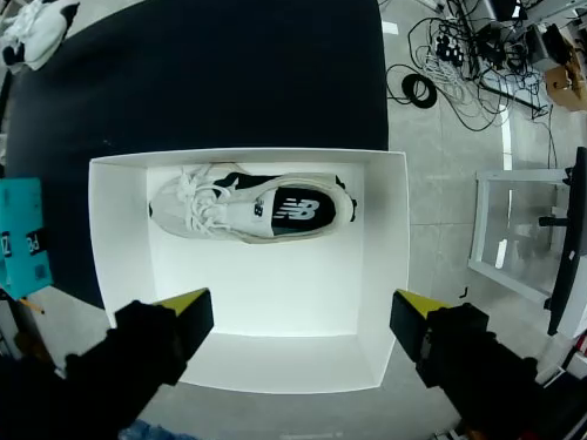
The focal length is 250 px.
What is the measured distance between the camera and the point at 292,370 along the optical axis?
321 millimetres

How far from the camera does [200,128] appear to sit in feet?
1.178

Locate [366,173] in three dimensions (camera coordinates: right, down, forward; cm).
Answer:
(10.9, -6.9, 35.1)

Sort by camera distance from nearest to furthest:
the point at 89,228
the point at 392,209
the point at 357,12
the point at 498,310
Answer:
the point at 392,209, the point at 357,12, the point at 89,228, the point at 498,310

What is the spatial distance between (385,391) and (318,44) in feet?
6.091

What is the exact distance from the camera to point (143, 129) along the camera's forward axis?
1.178 feet

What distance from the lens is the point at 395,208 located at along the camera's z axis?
26.0 centimetres

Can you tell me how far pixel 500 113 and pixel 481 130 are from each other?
254 millimetres

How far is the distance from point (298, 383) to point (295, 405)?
146.5 cm

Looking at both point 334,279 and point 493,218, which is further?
point 493,218

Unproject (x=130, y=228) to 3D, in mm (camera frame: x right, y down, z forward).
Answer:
(-256, 16, 330)

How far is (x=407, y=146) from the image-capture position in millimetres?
1095

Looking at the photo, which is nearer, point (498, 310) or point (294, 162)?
point (294, 162)

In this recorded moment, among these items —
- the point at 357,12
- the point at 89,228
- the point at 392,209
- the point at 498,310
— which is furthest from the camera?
the point at 498,310

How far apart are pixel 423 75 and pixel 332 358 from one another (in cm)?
137.0

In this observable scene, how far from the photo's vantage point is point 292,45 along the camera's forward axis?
0.337 m

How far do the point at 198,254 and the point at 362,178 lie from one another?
285 millimetres

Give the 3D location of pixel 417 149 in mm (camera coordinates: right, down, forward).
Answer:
(621, -348, 1096)

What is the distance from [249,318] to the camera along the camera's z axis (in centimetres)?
39.8

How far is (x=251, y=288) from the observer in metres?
0.390

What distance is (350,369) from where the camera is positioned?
1.041 feet

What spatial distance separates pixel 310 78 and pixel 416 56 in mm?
1151

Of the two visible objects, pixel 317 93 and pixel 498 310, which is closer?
pixel 317 93
